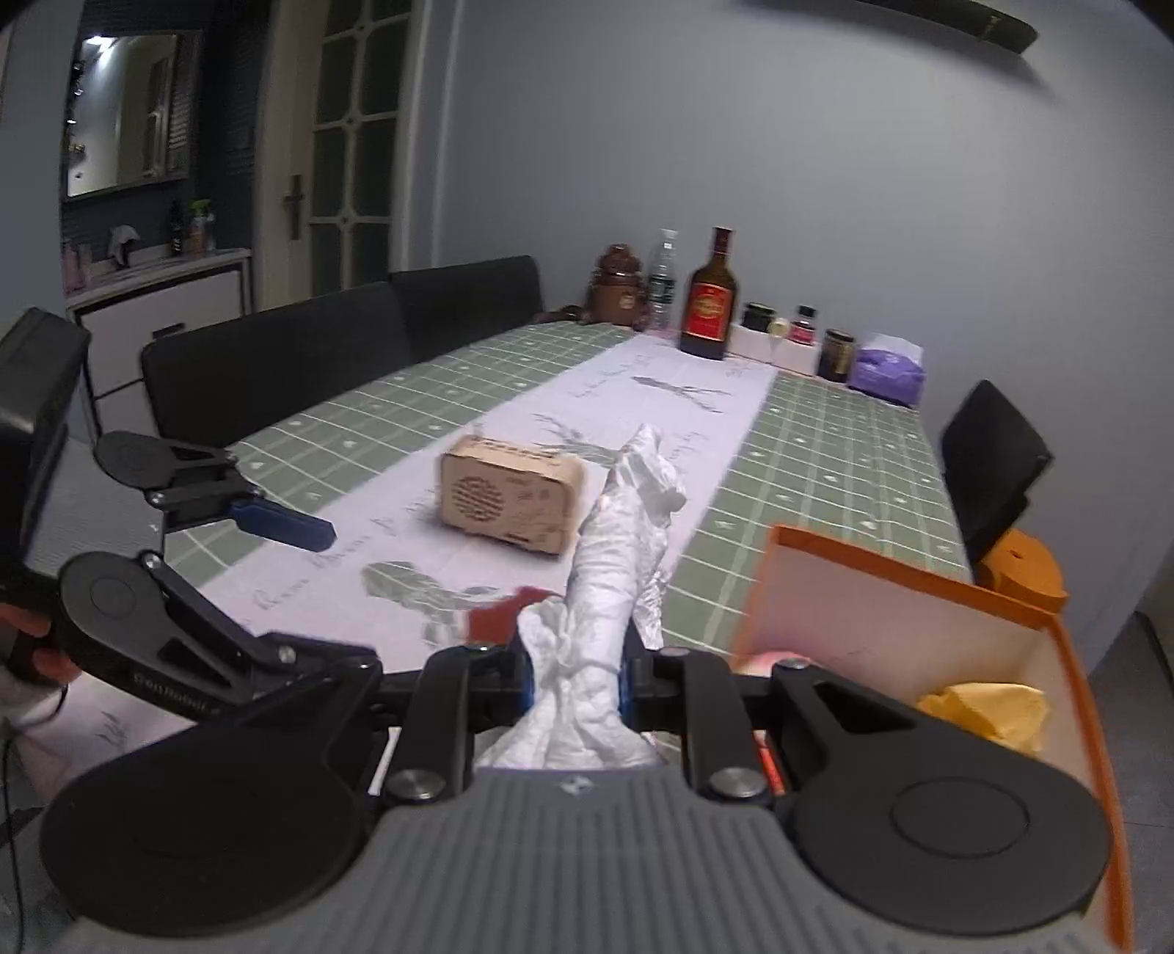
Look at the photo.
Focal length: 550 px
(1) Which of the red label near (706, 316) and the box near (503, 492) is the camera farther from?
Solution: The red label is more distant.
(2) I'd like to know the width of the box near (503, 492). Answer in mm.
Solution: Close to 76 mm.
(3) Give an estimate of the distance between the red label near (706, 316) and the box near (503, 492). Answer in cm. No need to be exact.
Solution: Around 71 cm, point to point.
